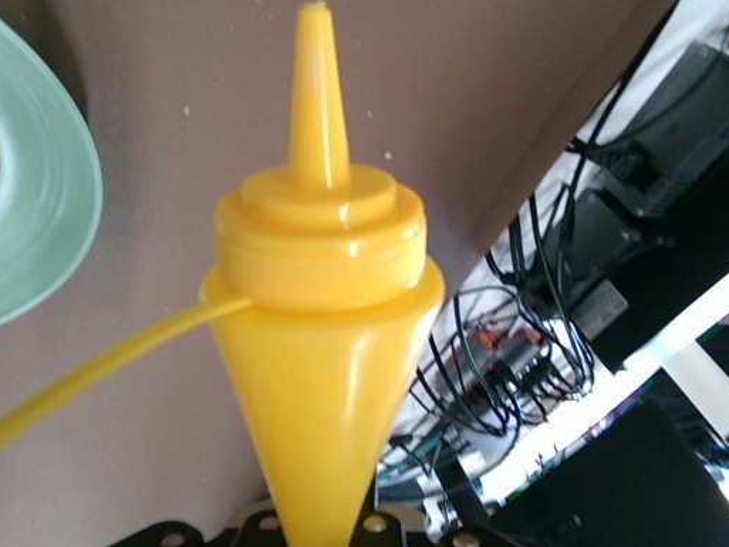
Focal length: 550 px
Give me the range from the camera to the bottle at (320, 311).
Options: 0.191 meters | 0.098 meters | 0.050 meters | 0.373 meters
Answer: 0.098 meters
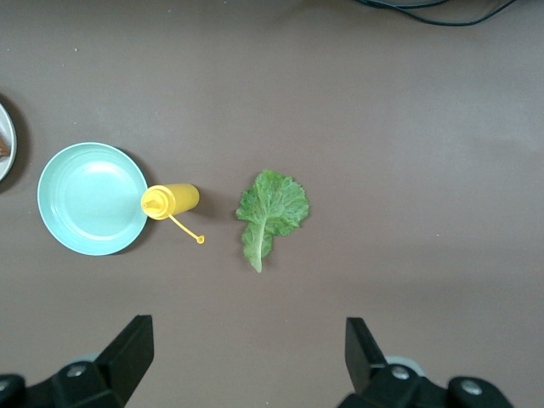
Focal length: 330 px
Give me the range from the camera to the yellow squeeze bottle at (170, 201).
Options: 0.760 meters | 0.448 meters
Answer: 0.448 meters
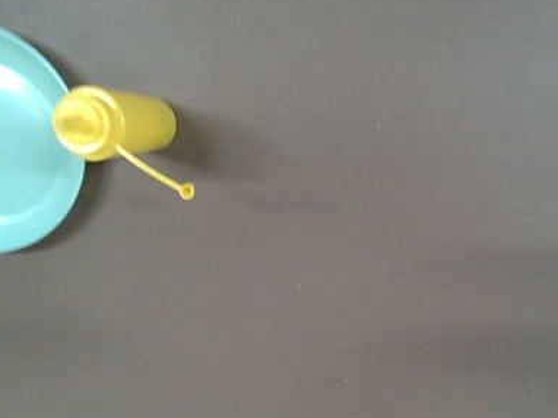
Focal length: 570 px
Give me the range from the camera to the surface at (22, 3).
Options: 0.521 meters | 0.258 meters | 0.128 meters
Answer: 0.521 meters
